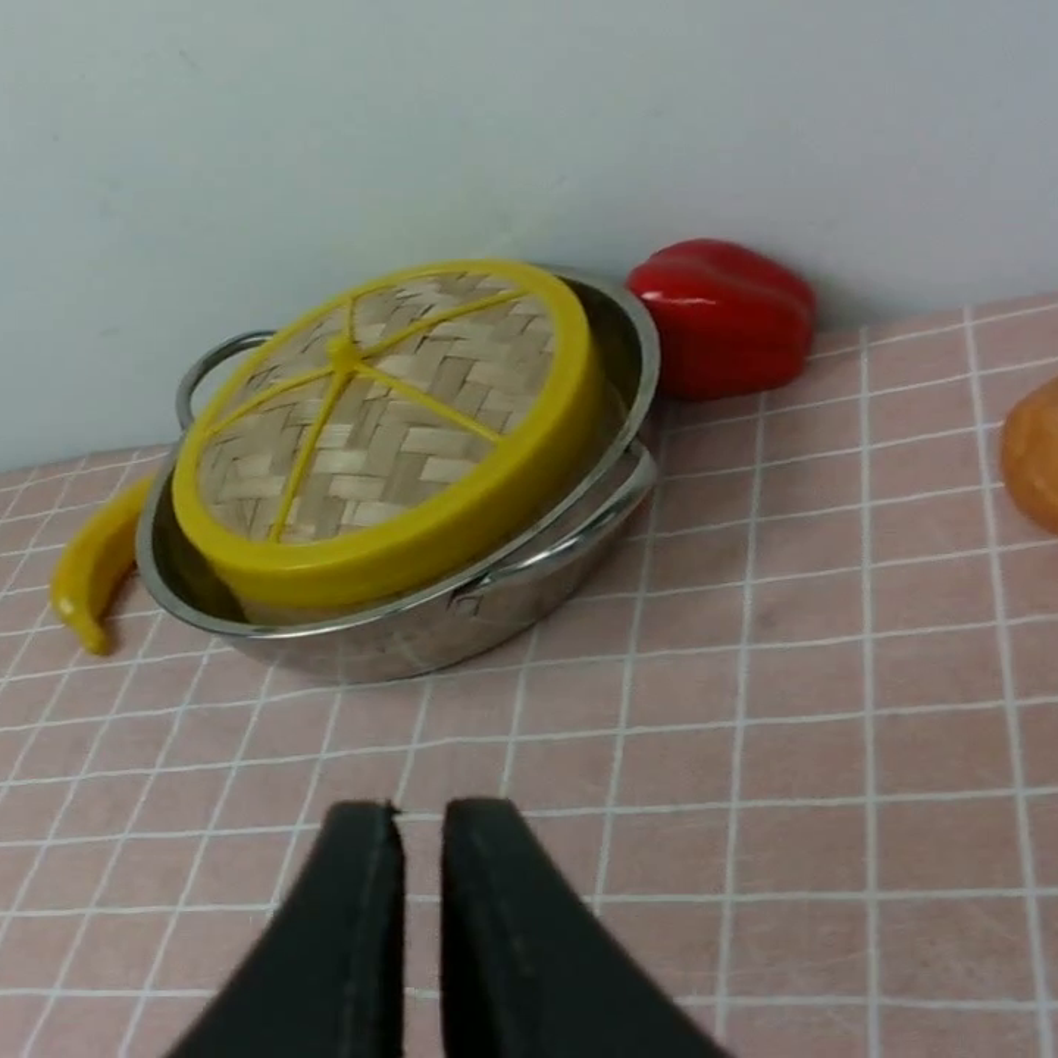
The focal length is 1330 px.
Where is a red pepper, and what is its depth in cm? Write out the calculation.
Location: (732, 306)
Edges: (708, 240), (746, 392)
Span in pixels = sqrt((746 - 708)**2 + (392 - 240)**2) = 157 px
Physical span ~ 7.9 cm
Distance from the camera = focal length * physical span / span in pixels = 1330 * 7.9 / 157 = 66.9 cm
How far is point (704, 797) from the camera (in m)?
0.511
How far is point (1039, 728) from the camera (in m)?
0.470
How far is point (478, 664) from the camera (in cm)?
62.0
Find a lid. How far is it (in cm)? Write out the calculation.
Location: (385, 413)
Edges: (188, 536), (581, 307)
Span in pixels = sqrt((581 - 188)**2 + (536 - 307)**2) = 455 px
Physical span ~ 21.4 cm
Distance from the camera = focal length * physical span / span in pixels = 1330 * 21.4 / 455 = 62.6 cm
